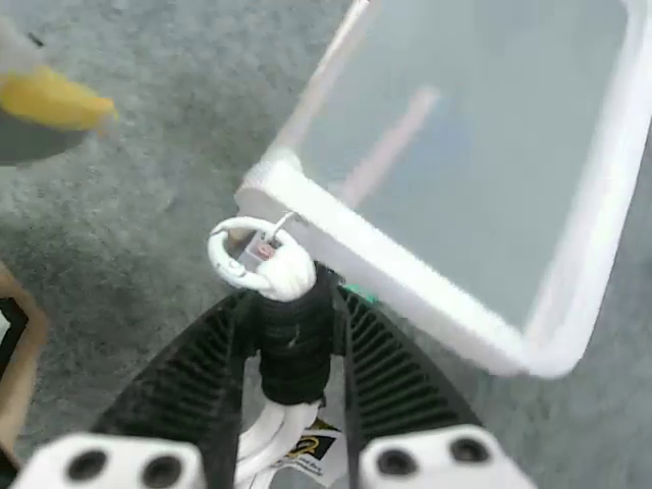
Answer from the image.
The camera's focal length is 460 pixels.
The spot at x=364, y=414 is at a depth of 8.8 centimeters.
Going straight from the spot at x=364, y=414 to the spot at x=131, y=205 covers 15.9 centimeters.
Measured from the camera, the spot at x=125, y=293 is 21.2 centimeters away.
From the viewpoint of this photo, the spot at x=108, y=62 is 20.0 centimeters away.
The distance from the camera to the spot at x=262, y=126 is 20.7 centimeters.
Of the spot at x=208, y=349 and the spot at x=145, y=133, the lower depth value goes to the spot at x=208, y=349.
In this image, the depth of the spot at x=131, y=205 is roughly 20.8 centimeters.
